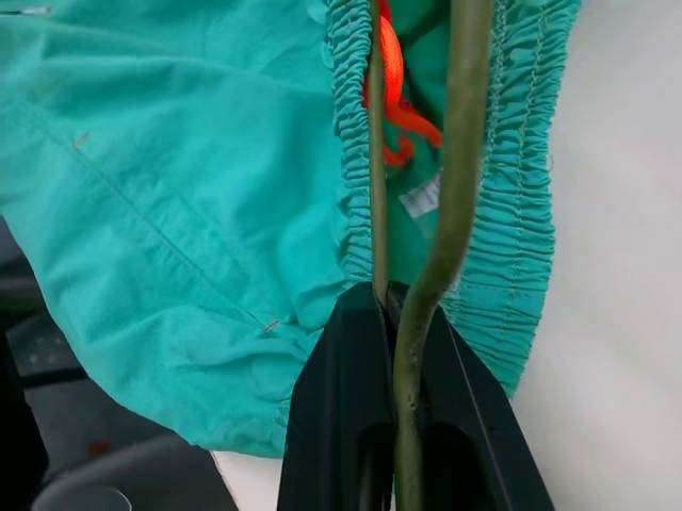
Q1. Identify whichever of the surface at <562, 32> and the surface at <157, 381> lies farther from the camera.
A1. surface at <157, 381>

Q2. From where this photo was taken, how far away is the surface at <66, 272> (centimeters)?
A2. 14.5

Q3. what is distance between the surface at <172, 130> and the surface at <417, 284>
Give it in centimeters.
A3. 13.2

